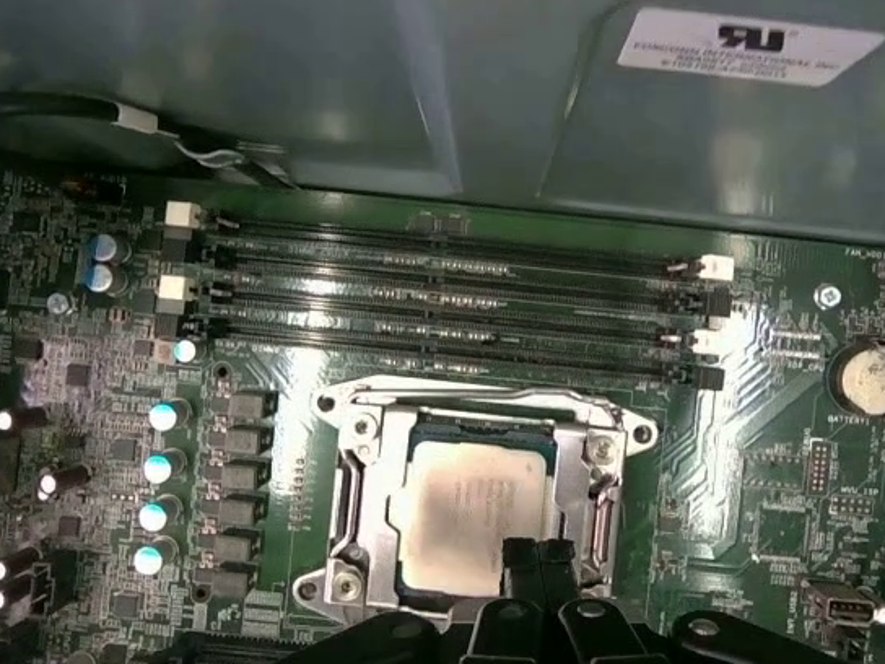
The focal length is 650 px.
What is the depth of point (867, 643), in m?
0.193
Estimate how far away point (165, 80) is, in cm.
12.7
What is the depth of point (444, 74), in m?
0.103
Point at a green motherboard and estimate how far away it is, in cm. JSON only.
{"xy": [794, 373], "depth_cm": 19.4}
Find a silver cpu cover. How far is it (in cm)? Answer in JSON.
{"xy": [425, 506], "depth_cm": 18.4}
